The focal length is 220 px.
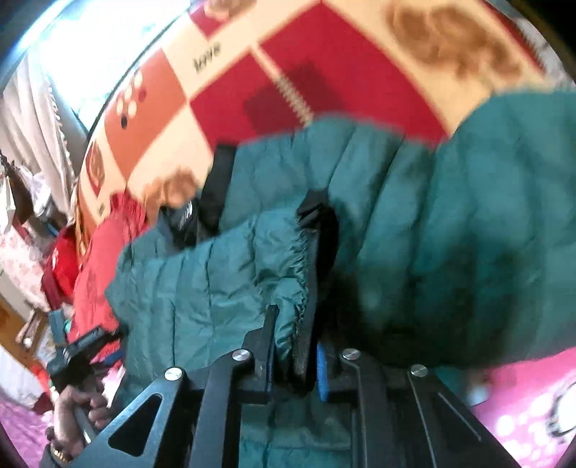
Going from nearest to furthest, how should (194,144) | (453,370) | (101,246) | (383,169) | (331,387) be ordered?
(331,387) < (453,370) < (383,169) < (194,144) < (101,246)

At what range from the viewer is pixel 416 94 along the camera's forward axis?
15.5 cm

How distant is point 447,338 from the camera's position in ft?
0.308

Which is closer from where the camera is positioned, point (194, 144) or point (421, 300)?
point (421, 300)

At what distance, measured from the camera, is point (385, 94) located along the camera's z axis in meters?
0.170

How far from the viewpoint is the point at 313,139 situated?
170mm

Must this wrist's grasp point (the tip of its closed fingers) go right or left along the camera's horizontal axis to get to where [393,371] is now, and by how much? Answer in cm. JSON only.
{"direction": "right", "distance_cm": 3.8}

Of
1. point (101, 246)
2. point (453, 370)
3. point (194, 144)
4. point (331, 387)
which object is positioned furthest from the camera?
point (101, 246)

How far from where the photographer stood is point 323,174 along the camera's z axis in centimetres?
16.4

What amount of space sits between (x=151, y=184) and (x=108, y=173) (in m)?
0.210

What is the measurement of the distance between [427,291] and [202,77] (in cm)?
37.2

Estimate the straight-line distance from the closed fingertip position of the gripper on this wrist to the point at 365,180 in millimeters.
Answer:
104

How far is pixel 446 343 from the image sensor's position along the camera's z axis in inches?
3.71

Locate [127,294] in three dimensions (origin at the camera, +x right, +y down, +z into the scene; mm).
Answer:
(-228, 59, 247)

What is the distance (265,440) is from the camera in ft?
0.362

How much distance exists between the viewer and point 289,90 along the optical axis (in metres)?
0.206

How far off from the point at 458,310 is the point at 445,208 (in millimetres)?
58

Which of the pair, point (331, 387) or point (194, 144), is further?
point (194, 144)

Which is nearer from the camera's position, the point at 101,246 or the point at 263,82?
the point at 263,82

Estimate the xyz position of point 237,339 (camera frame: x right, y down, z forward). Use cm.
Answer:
(-3.7, 6.1, 14.3)

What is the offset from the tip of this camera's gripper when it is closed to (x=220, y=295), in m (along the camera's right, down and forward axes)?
(-0.055, -0.004, 0.034)

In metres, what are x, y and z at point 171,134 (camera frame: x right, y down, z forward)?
(-0.192, -0.192, 0.285)

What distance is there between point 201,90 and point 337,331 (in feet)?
1.136

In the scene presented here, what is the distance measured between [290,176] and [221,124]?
0.160 meters

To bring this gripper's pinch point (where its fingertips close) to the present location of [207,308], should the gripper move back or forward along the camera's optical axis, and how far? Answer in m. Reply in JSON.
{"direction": "forward", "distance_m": 0.035}

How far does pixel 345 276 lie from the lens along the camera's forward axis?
0.139 metres

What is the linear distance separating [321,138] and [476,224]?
5.33 inches
